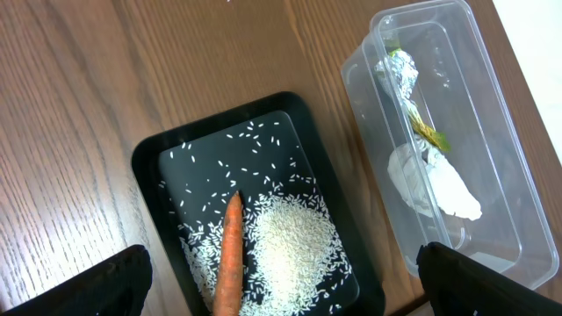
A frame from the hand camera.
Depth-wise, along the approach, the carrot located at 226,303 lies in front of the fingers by 118 millimeters.
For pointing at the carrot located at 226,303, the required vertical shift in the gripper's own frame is down.
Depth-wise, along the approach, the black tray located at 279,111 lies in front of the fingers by 256 millimeters.
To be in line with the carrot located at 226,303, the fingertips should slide 55 millimeters left.
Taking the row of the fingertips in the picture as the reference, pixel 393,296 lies below it.
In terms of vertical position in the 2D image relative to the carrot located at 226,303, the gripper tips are further up.
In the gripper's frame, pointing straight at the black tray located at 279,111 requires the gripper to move down.
